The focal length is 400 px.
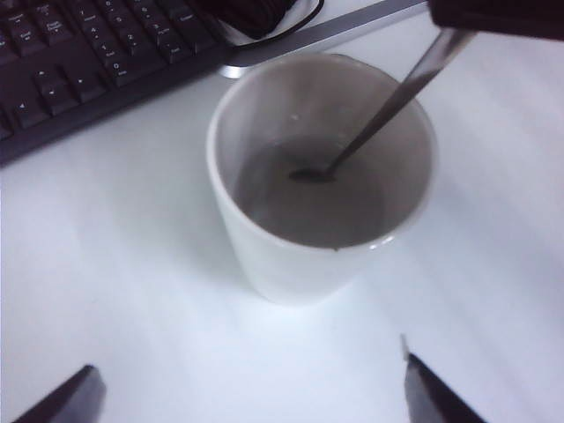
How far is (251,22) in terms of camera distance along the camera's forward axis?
0.310 meters

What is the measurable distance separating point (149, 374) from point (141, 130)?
0.163m

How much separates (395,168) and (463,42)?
6.7 cm

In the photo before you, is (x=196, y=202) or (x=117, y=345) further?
(x=196, y=202)

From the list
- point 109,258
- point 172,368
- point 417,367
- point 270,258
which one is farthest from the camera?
point 109,258

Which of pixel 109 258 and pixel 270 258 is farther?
pixel 109 258

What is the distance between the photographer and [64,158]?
0.890 ft

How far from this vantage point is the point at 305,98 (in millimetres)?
170

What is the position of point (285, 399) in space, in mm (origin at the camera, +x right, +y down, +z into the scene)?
(-2, 103, 221)

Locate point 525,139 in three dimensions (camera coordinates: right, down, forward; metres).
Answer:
(0.179, -0.055, 0.304)

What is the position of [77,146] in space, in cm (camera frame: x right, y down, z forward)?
(-14.5, -4.5, 27.5)

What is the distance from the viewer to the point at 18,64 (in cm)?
26.8

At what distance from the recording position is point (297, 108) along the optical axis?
0.175 meters

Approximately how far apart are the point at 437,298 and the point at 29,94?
29.0 centimetres

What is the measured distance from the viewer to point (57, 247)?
0.809ft

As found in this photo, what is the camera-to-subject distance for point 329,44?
326mm

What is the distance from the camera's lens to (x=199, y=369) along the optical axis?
22.4 cm

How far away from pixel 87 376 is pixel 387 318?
0.183 meters

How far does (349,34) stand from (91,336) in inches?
11.40

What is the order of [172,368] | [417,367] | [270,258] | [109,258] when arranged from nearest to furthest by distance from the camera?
[417,367] < [270,258] < [172,368] < [109,258]

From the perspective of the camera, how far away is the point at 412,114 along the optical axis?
0.153 m

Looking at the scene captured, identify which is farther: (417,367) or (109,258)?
(109,258)

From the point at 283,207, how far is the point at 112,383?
135 mm
